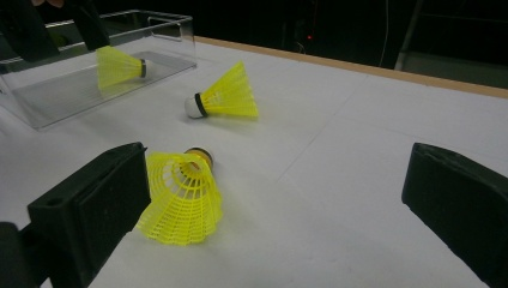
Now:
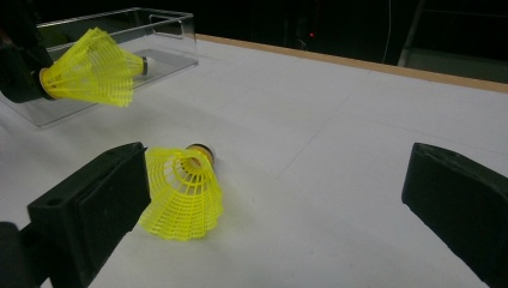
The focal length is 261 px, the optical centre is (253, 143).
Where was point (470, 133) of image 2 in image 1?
[467, 138]
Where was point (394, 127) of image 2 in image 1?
[392, 131]
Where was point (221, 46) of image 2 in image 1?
[219, 48]
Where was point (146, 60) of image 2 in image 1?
[145, 63]
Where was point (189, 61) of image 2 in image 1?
[188, 64]
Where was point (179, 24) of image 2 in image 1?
[177, 27]
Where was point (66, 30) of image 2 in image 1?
[65, 32]
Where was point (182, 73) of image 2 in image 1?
[181, 76]
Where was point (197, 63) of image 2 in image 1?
[195, 65]
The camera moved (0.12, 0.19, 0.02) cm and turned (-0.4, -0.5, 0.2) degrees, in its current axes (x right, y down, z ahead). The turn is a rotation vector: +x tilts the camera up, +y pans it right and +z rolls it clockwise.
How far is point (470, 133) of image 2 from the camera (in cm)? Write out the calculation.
Match in image 1: (467, 138)
Lens distortion: small
Without the rotation = (467, 138) rotated by (0.4, 0.5, -0.2) degrees = (471, 135)
Disparity in y = 135 − 133 = 2 px, too small to triangulate
Estimated depth ≈ 26.1 cm
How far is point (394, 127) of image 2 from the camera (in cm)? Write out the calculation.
Match in image 1: (392, 131)
Lens distortion: small
Without the rotation = (392, 131) rotated by (0.4, 0.5, -0.2) degrees = (395, 129)
Disparity in y = 129 − 127 = 2 px, too small to triangulate
Estimated depth ≈ 27.1 cm
